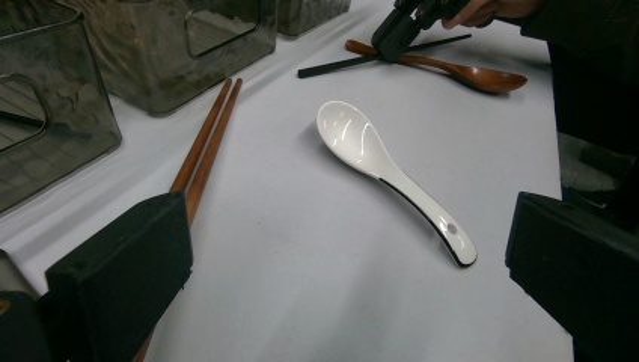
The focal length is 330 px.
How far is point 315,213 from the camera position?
18.9cm

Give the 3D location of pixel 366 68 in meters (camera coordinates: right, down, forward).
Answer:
(0.047, -0.111, 0.324)

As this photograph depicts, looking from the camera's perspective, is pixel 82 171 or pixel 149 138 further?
pixel 149 138

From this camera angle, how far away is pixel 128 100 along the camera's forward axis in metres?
0.23

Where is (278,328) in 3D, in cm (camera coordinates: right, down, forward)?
(-1.8, 6.4, 14.2)

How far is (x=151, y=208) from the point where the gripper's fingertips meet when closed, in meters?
0.06

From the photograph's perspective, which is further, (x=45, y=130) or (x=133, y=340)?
(x=45, y=130)

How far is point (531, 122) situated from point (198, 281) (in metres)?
0.31

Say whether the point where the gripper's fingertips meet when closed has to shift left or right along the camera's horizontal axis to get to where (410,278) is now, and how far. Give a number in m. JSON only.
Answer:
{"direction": "right", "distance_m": 0.037}

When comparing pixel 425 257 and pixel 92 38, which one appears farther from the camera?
pixel 92 38

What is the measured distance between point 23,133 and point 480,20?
39.4 cm

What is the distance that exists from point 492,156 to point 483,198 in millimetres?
52

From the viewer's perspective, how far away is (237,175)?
0.20 m

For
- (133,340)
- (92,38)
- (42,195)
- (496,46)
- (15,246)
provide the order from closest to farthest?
1. (133,340)
2. (15,246)
3. (42,195)
4. (92,38)
5. (496,46)

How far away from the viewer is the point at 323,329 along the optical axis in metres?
0.14

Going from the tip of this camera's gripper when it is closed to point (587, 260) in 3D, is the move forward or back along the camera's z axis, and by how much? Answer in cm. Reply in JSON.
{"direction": "back", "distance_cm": 5.0}

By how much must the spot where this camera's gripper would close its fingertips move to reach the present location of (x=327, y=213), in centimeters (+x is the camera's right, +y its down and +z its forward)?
(-0.5, 1.1, 7.7)

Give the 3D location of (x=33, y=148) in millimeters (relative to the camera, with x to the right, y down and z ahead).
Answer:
(-138, -16, 157)

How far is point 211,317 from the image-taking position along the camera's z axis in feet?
0.46

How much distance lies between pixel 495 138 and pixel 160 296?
0.28 metres

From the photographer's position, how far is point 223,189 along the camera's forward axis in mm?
191

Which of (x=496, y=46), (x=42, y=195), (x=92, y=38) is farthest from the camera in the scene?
(x=496, y=46)

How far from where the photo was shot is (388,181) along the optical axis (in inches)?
7.78

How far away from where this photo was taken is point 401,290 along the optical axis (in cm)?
16.3

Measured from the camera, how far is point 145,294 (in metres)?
0.07

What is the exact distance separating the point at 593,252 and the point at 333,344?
107 millimetres

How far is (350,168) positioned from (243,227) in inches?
3.27
